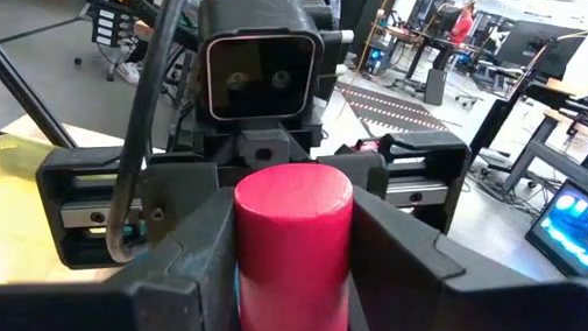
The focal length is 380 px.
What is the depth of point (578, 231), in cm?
264.7
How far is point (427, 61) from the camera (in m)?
5.203
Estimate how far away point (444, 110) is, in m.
5.010
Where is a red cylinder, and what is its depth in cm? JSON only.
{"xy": [292, 198], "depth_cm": 9.2}
